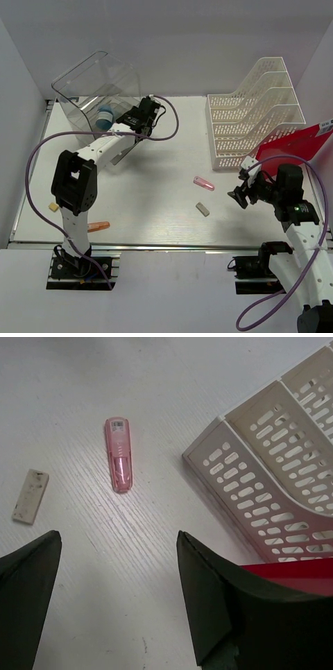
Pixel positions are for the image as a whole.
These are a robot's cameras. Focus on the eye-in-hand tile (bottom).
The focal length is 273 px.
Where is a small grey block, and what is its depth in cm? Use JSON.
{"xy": [31, 496], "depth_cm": 27.3}
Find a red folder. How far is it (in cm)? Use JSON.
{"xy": [317, 569], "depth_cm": 15.5}
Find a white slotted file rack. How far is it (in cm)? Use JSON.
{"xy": [283, 475], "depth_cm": 32.6}
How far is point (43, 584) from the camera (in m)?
0.12
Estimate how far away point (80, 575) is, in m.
0.28
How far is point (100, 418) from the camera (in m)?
0.32
